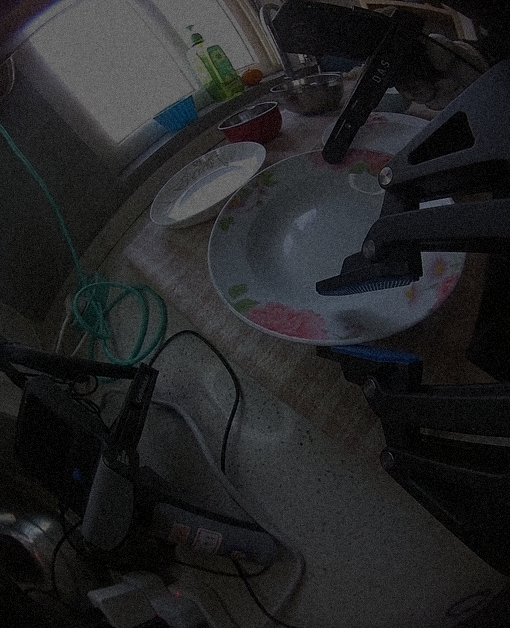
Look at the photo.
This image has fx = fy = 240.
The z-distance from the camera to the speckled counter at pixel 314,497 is 0.14 metres.
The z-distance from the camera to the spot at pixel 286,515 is 0.14 metres.
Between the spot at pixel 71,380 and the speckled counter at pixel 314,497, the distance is 0.27 metres.
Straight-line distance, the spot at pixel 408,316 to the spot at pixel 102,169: 0.54 metres.
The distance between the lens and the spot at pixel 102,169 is 0.34 metres.
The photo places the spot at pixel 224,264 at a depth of 0.16 metres.
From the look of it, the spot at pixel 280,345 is 0.18 metres from the camera.
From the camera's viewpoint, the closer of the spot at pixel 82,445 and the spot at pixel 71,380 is the spot at pixel 82,445.
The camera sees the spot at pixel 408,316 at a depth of 0.10 metres.
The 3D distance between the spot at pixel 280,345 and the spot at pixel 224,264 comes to 0.07 metres.
